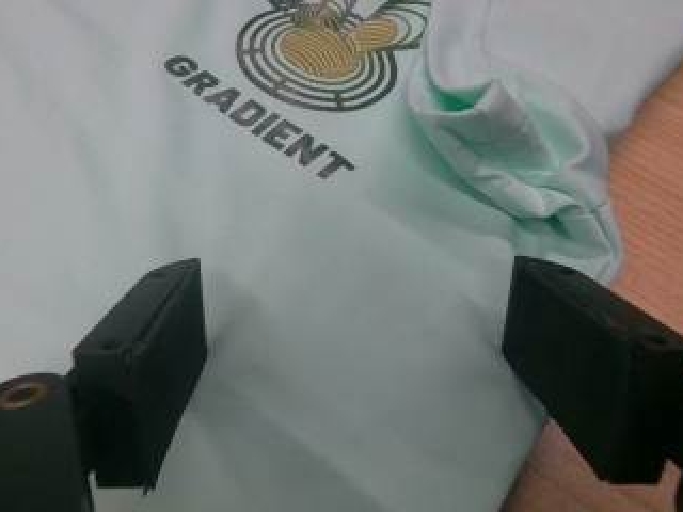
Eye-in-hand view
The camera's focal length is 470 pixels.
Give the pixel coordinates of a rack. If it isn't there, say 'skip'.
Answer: skip
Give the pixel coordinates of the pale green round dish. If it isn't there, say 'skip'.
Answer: skip
